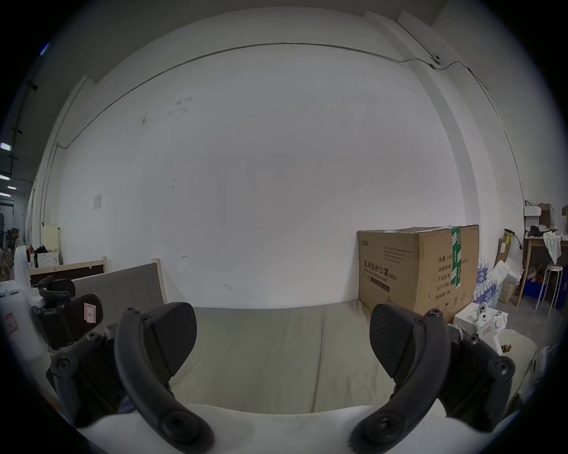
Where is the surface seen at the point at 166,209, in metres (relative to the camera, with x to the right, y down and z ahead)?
(-0.921, -0.144, 1.111)

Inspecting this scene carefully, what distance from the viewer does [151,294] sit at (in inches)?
35.81

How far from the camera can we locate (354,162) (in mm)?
1082

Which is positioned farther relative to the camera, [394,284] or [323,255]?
[323,255]

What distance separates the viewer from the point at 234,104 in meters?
1.11

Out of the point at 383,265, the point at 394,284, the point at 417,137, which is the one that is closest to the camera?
the point at 394,284

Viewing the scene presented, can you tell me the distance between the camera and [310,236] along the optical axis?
108.7cm

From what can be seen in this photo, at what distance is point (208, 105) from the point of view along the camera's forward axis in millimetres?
1122

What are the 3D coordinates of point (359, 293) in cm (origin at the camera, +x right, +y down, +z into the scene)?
(53.5, 46.5, 105.5)

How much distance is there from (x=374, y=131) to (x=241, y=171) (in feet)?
3.56

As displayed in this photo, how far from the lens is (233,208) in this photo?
1.10 metres

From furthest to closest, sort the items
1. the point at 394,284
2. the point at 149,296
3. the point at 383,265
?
the point at 149,296
the point at 383,265
the point at 394,284

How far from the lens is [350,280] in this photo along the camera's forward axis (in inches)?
42.45

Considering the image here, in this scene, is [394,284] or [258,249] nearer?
[394,284]

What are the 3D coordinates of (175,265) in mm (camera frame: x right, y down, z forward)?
(-834, 294, 1098)

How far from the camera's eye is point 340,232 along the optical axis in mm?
1085

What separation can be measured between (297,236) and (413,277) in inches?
28.62

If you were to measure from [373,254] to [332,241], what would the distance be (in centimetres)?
29.6

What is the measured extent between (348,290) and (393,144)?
1196 mm

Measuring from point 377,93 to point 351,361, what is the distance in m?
1.95

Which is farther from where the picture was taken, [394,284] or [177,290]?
[177,290]

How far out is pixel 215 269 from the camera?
3.588ft

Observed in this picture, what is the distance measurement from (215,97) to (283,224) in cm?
129.7
